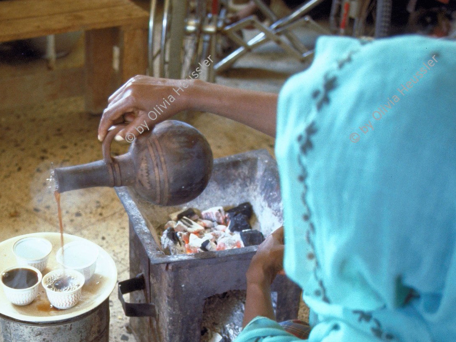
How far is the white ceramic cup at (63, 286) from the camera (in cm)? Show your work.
Edge pixels: (41, 283), (84, 283)
Real size ≈ 12.7 cm
Size in the image = 84 - 41 = 43 px
Focal length ≈ 650 px
Depth = focal length · real size / size in the image = 650 · 12.7 / 43 = 192.0 cm
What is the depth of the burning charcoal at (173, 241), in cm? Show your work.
Edge pixels: (167, 228), (183, 254)
Real size ≈ 11.6 cm
Size in the image = √((183 - 167)² + (254 - 228)²) = 31 px
Depth = focal length · real size / size in the image = 650 · 11.6 / 31 = 243.2 cm
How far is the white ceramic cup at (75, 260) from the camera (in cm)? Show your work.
Edge pixels: (57, 250), (93, 274)
Real size ≈ 14.1 cm
Size in the image = √((93 - 57)² + (274 - 250)²) = 43 px
Depth = focal length · real size / size in the image = 650 · 14.1 / 43 = 213.1 cm
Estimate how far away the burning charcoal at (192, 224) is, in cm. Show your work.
Edge pixels: (180, 219), (200, 232)
Real size ≈ 9.7 cm
Size in the image = √((200 - 180)² + (232 - 219)²) = 24 px
Depth = focal length · real size / size in the image = 650 · 9.7 / 24 = 262.7 cm
